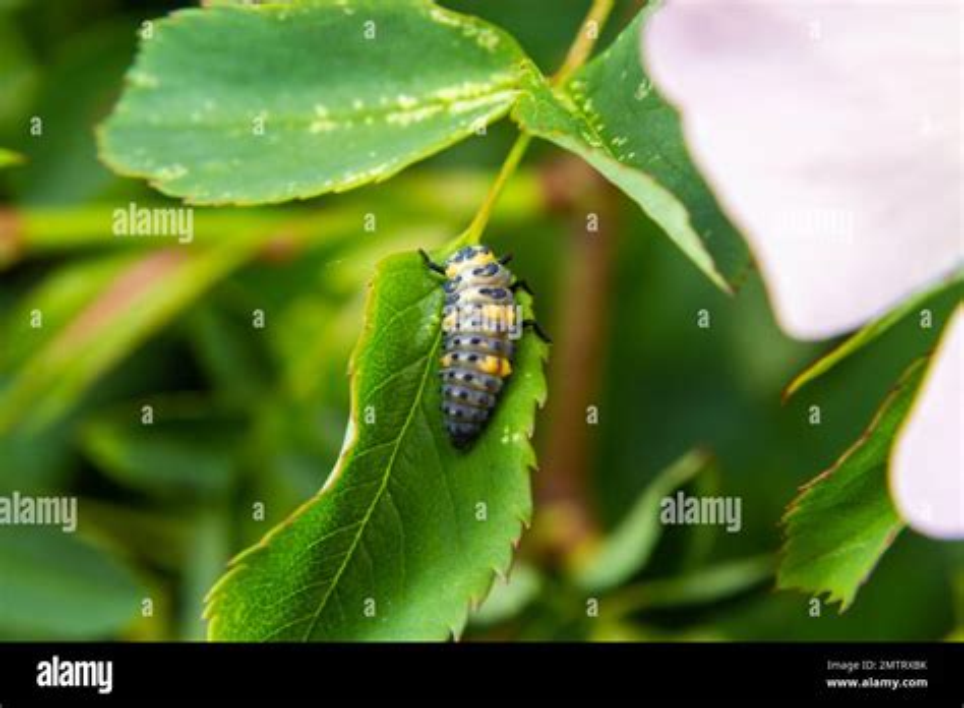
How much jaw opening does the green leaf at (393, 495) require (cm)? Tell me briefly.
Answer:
Around 1.0 centimetres, I'd say.
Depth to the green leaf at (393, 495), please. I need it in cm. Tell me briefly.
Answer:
Somewhere near 12.8 centimetres.
